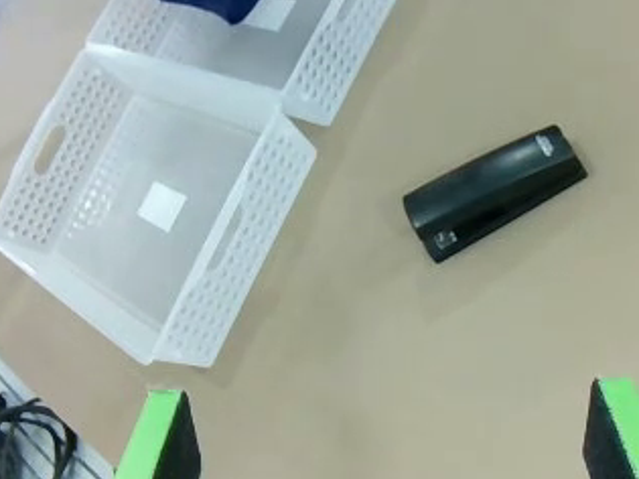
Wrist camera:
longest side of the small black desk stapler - 11.0cm
